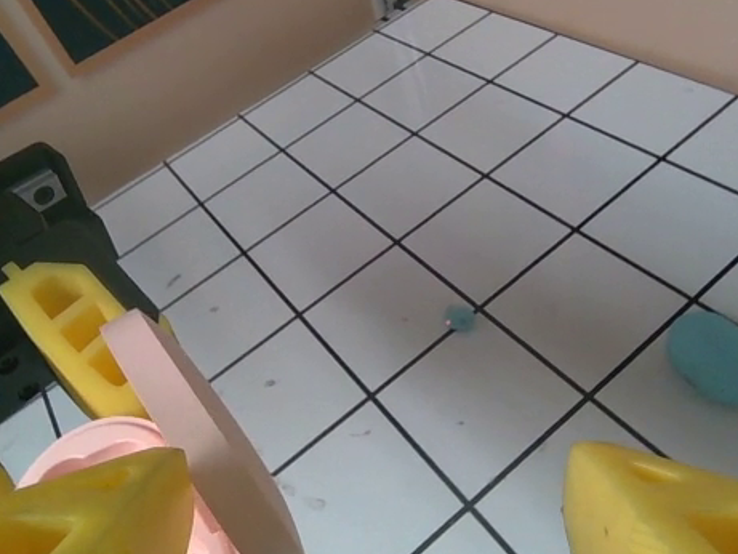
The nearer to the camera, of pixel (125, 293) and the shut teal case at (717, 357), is pixel (125, 293).
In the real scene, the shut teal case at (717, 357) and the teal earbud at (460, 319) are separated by 16 cm, point to point.
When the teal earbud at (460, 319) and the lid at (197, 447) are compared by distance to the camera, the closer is the lid.
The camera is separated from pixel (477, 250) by 50 cm.
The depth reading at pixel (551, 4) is 64 cm.
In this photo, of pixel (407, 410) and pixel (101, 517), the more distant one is pixel (407, 410).
